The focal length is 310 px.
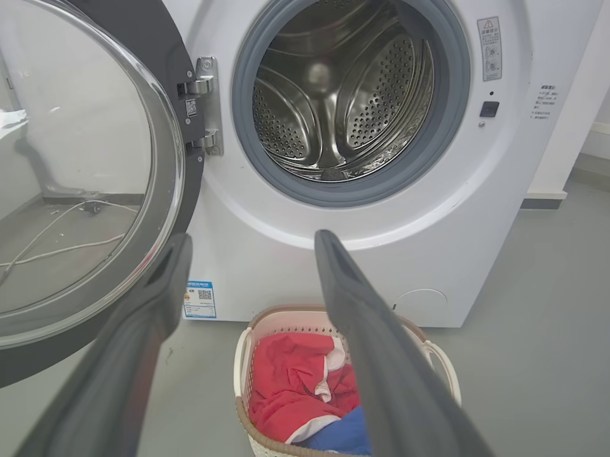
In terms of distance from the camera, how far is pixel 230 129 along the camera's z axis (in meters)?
0.472

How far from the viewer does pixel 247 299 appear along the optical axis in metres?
0.640

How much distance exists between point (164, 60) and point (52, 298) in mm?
288

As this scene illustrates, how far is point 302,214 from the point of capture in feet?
1.828

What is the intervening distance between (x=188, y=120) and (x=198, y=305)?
40.5 centimetres

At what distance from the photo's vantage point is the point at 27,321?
253mm

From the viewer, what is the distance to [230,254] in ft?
1.887

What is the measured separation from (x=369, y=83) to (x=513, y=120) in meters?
0.415

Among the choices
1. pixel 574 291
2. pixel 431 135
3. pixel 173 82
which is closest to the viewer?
pixel 173 82

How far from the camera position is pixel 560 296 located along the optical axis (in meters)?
0.866

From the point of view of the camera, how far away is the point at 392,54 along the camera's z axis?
76.5 cm

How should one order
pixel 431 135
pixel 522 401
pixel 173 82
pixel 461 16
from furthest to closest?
pixel 522 401
pixel 431 135
pixel 461 16
pixel 173 82

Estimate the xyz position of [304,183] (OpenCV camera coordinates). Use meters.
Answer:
(-0.004, -0.078, 0.541)

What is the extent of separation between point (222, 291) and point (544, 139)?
1.966 ft

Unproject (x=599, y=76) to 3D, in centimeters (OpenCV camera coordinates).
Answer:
(92.5, -47.8, 102.1)

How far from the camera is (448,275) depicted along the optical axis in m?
0.628

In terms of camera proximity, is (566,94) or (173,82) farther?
(566,94)

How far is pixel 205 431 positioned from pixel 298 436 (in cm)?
21.1

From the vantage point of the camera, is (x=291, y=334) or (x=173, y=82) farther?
(x=291, y=334)

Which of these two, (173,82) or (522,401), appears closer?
(173,82)

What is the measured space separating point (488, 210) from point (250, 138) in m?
0.410

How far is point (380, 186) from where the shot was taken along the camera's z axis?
1.767 feet

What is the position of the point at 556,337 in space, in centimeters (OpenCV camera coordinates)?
(56.3, 24.5, 75.2)
